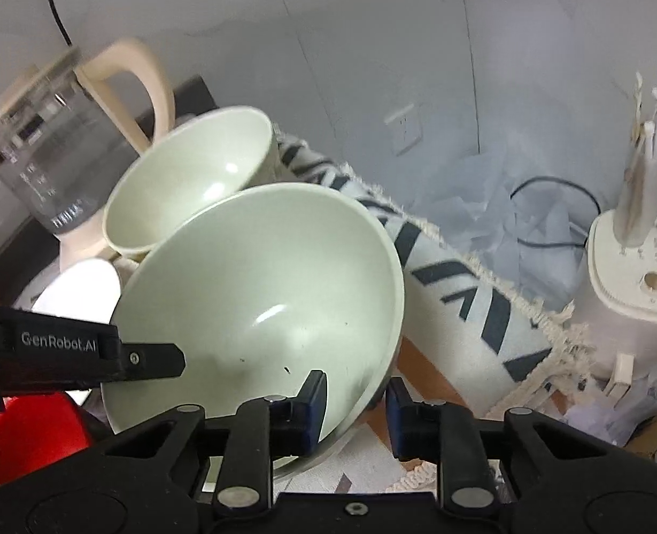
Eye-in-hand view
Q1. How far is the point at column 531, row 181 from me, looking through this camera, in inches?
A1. 31.6 in

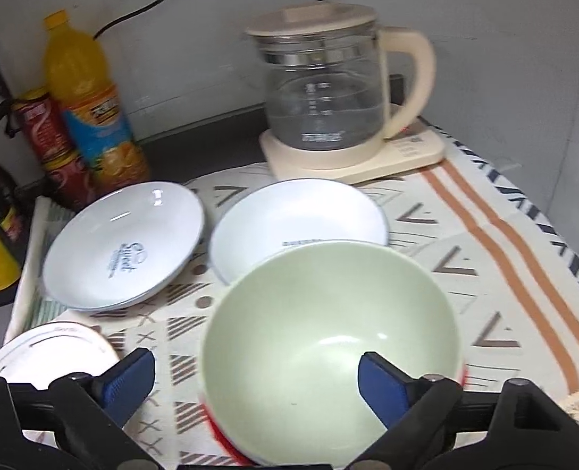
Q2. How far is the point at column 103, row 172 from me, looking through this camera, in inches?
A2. 18.5 in

